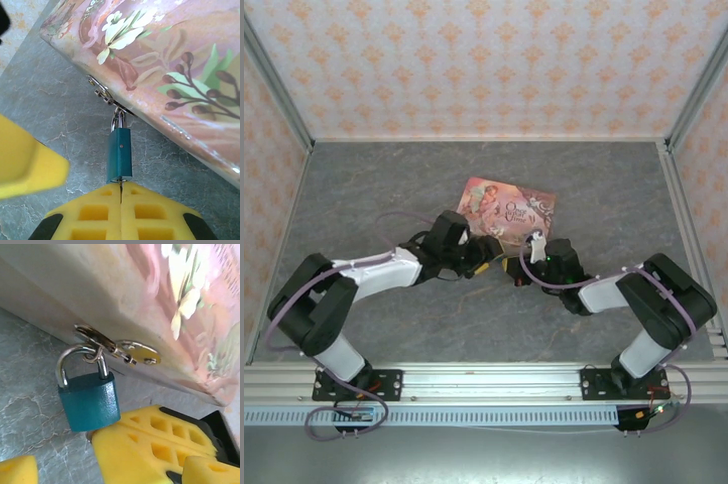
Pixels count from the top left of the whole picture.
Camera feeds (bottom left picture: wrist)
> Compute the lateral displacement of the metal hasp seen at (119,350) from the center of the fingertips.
0.3 centimeters to the right.
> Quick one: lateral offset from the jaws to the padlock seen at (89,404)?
0.9 centimeters to the left.
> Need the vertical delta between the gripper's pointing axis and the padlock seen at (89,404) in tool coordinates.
1.5 centimeters up.
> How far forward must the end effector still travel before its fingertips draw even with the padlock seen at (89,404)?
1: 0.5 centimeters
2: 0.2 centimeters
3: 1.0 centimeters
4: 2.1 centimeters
4: 2.1 centimeters
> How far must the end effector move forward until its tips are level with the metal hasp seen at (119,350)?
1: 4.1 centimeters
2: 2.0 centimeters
2: 2.0 centimeters
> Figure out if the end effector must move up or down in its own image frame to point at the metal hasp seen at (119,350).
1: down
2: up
2: up
